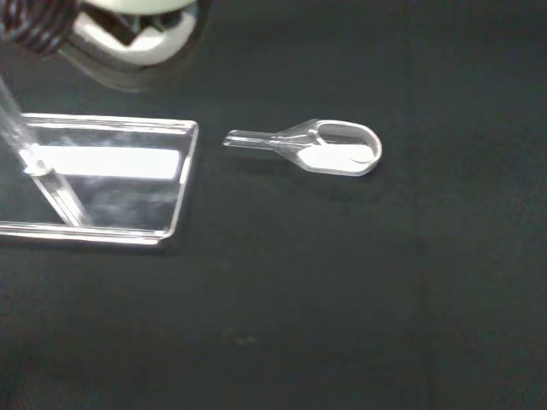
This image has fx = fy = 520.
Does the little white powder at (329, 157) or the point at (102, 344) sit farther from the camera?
The little white powder at (329, 157) sits farther back.
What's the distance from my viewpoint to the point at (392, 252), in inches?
It's 12.7 in away.
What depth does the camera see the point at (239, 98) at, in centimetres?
I'd say 40.4 cm.
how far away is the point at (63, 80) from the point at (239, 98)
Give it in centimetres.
That's roughly 14.6 cm.
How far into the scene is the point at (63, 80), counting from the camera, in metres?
It's about 0.426 m away.
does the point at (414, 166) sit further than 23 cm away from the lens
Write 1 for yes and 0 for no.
1
